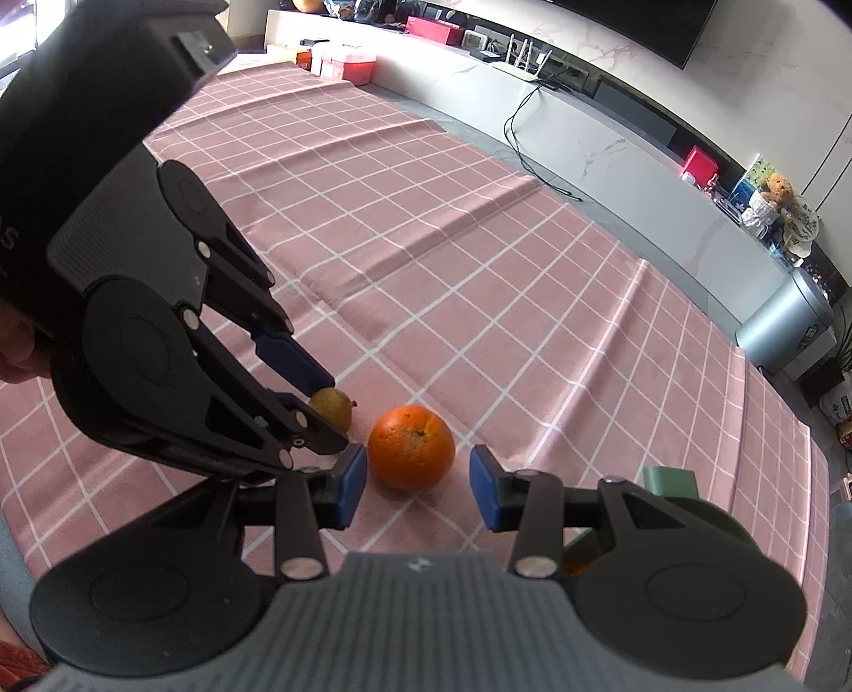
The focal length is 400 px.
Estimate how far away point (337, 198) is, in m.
0.335
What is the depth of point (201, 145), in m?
0.347
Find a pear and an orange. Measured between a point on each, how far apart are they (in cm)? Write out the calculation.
Pear: pixel (328, 402), depth ≈ 19.8 cm
Orange: pixel (410, 447), depth ≈ 18.2 cm
Offset in the image plane ≈ 4.6 cm
Depth offset = 19.8 − 18.2 = 1.6 cm
Distance = √(offset in the image plane² + depth offset²) = √(4.6² + 1.6²) = 4.9 cm
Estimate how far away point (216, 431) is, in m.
0.112
